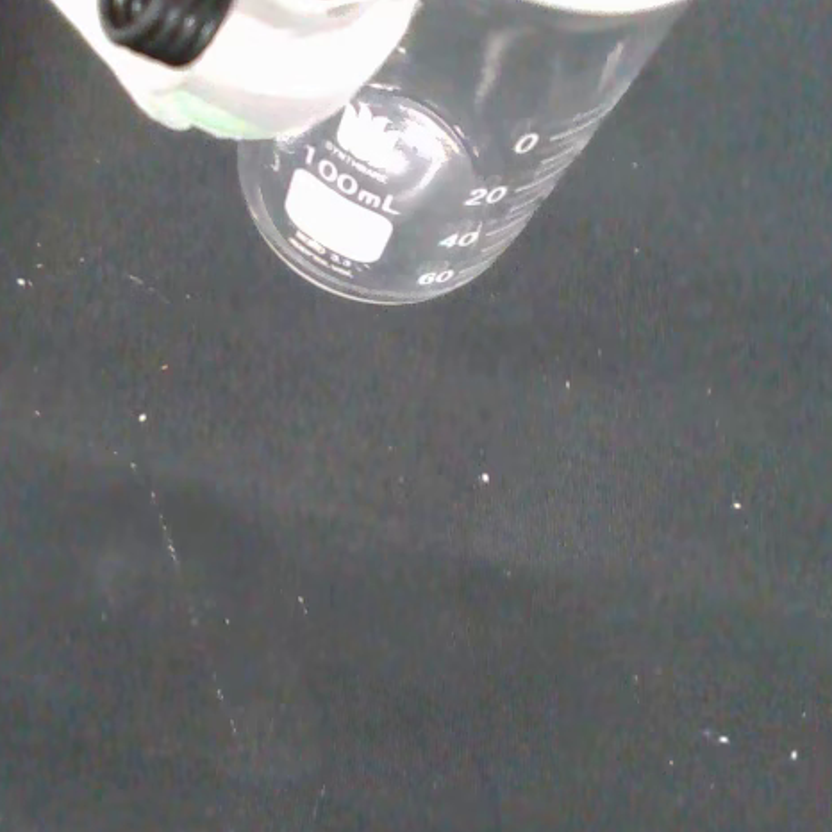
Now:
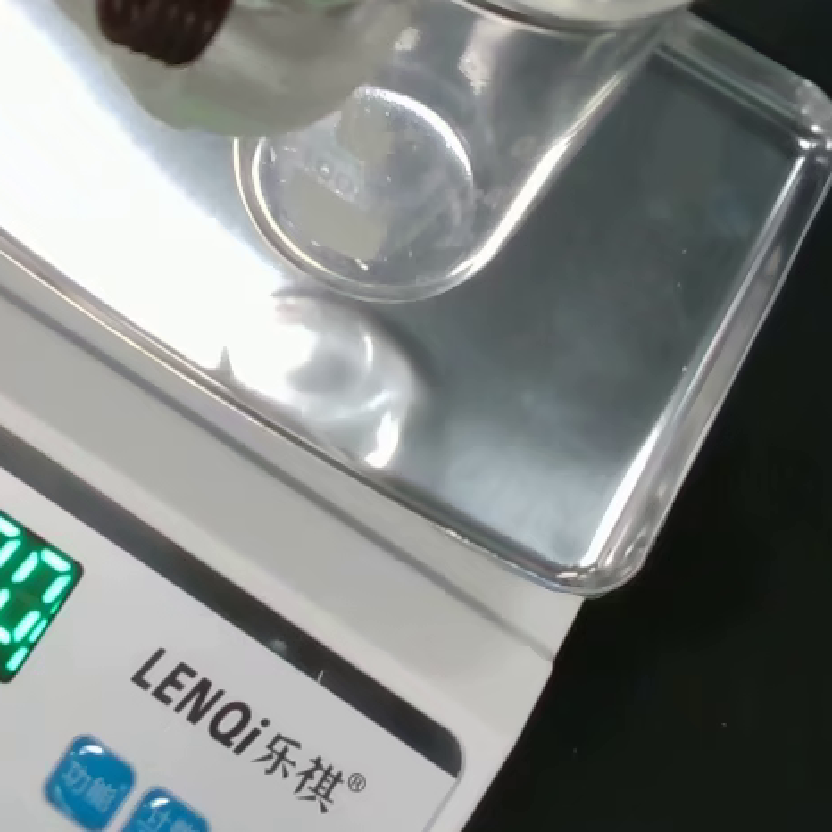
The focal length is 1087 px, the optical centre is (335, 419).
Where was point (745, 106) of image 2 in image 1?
out of view
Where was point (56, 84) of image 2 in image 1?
out of view
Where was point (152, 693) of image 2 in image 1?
out of view
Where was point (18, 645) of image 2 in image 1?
out of view
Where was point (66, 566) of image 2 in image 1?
out of view
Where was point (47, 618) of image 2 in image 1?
out of view
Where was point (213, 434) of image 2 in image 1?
out of view
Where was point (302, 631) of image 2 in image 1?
out of view
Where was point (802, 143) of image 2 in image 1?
out of view
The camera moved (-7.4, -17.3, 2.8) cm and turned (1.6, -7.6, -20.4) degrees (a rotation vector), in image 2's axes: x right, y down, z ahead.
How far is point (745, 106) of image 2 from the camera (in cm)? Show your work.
Match in image 1: out of view, so can't triangulate
Depth by eye ≈ 26.1 cm
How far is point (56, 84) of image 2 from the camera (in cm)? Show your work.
Match in image 1: out of view, so can't triangulate
Depth by eye ≈ 22.3 cm
